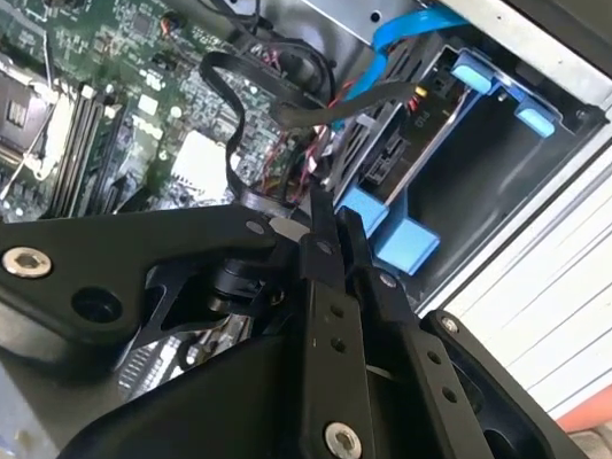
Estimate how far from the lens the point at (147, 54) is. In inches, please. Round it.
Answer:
around 13in
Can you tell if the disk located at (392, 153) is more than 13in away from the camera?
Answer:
no
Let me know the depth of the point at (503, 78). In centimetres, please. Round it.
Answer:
around 18cm
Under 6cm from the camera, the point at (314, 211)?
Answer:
no
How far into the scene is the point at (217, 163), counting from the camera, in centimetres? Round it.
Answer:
around 37cm
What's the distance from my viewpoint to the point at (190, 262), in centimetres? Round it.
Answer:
around 9cm
